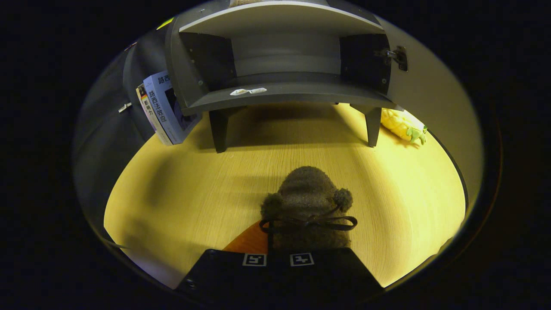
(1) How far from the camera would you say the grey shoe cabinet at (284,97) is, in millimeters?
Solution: Roughly 182 mm
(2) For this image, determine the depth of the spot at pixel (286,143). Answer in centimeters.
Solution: Roughly 29.2 cm
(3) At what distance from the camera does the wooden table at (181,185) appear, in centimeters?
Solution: Roughly 23.2 cm
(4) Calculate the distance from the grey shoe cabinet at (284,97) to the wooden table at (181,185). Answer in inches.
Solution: Roughly 10.4 in
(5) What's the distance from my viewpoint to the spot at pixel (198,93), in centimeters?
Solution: Roughly 20.7 cm
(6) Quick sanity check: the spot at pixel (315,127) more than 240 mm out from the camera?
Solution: Yep
